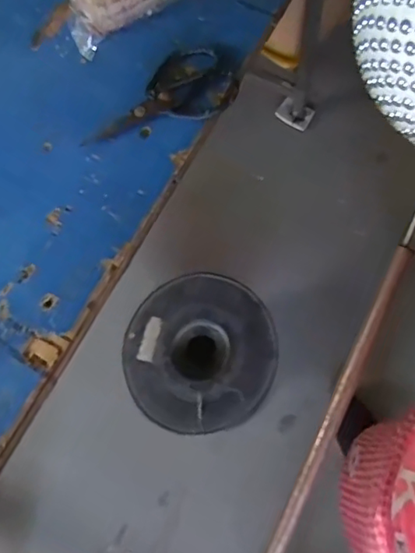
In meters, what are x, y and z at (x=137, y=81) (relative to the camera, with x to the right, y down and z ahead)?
(-0.083, -0.229, 0.640)

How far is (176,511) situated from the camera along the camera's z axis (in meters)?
1.218

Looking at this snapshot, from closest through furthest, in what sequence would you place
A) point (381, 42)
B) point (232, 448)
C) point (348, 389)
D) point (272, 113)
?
point (381, 42) < point (348, 389) < point (232, 448) < point (272, 113)

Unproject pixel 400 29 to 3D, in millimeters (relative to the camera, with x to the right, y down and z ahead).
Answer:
(106, -135, 279)

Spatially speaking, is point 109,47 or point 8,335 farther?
point 109,47

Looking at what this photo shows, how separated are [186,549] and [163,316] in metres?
0.440

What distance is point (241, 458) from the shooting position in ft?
4.064

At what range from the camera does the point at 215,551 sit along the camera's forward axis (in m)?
1.203

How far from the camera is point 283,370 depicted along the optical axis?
1257 mm

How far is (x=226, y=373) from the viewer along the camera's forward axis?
3.664ft

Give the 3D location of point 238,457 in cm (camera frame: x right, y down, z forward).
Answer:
(7.1, 35.7, 123.9)

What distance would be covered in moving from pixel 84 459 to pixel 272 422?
37.6 centimetres

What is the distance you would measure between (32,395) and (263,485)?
0.780 metres

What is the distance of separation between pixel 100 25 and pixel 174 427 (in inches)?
28.98

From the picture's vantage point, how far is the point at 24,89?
0.659 m

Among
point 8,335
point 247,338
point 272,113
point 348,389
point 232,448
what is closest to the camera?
point 348,389

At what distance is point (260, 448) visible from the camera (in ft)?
4.069

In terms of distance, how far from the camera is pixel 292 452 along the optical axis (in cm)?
123.6

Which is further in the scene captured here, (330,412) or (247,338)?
(247,338)

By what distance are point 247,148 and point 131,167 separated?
33.21 inches

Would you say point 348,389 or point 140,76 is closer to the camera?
point 348,389

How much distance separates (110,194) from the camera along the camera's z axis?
60.6 centimetres

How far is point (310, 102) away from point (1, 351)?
3.407 ft
